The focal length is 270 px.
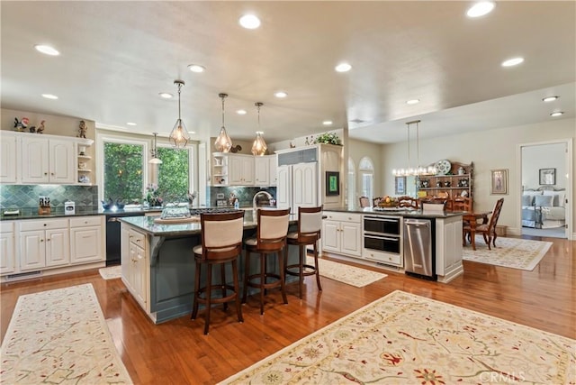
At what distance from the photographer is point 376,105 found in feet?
14.6

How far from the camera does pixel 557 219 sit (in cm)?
866

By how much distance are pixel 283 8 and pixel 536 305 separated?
12.9ft

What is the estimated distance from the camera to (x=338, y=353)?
2.16 m

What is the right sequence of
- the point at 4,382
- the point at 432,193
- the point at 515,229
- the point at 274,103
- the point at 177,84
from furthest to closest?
the point at 432,193, the point at 515,229, the point at 274,103, the point at 177,84, the point at 4,382

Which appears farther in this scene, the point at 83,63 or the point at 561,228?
the point at 561,228

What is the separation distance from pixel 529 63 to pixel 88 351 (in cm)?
508

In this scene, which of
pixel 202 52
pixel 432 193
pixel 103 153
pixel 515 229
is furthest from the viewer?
pixel 432 193

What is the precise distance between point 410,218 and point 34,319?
15.4ft

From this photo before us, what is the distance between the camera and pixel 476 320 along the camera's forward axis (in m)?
2.67

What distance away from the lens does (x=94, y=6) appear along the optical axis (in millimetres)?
1960

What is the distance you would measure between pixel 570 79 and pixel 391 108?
215cm

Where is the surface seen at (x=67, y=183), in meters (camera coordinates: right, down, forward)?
(-3.82, -0.16, 4.73)

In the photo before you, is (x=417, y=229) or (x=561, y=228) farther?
(x=561, y=228)

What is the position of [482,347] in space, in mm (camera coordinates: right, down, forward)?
(1580, 1255, 2219)

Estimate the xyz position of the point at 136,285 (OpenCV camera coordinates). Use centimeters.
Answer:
(-171, 104, 308)

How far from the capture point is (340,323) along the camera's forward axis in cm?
266

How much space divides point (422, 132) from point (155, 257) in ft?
25.3

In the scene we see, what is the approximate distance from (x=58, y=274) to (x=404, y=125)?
7851 mm

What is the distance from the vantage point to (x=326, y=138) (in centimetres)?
593

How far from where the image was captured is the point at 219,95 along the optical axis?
3.87m

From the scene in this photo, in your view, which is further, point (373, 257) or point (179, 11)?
point (373, 257)

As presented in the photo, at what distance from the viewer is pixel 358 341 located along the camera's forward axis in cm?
234
